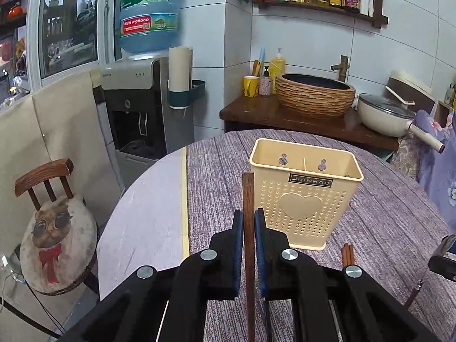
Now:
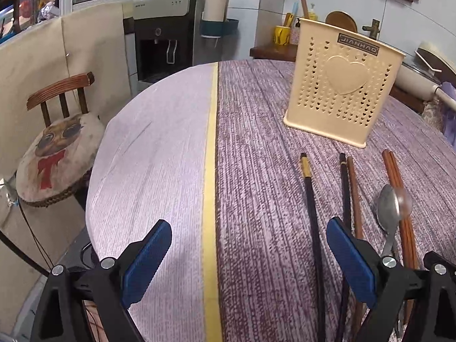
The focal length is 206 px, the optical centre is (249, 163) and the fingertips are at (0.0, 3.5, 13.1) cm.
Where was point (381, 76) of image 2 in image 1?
[335, 202]
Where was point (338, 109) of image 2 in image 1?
[295, 228]
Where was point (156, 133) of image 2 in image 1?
[141, 263]
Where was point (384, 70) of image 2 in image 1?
[337, 197]
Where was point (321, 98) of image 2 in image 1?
[278, 222]
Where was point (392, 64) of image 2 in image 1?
[346, 190]
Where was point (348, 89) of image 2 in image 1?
[303, 216]
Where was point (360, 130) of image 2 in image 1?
[317, 239]
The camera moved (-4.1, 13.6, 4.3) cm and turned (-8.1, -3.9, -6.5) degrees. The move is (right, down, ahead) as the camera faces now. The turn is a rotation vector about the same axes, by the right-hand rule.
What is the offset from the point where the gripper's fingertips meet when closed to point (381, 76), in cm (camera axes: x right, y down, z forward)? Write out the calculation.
Match in image 1: (335, 202)
Lens distortion: too large to triangulate
Depth by eye ≈ 20.0 cm
Right of the camera ≈ 16.5 cm
Down from the camera ≈ -10.8 cm
From the fingertips = (right, down, depth) - fingertips = (16.5, -10.8, 20.0) - (0.0, 3.5, 13.1) = (16.5, -14.3, 6.9) cm
Between the fingers? no
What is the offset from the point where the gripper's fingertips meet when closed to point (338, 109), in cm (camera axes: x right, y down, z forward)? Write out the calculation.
Match in image 1: (295, 228)
Lens distortion: too large to triangulate
Depth by eye ≈ 25.1 cm
Right of the camera ≈ 12.0 cm
Down from the camera ≈ -7.2 cm
From the fingertips = (right, down, depth) - fingertips = (12.0, -7.2, 25.1) - (0.0, 3.5, 13.1) = (12.0, -10.7, 12.0) cm
Between the fingers? no
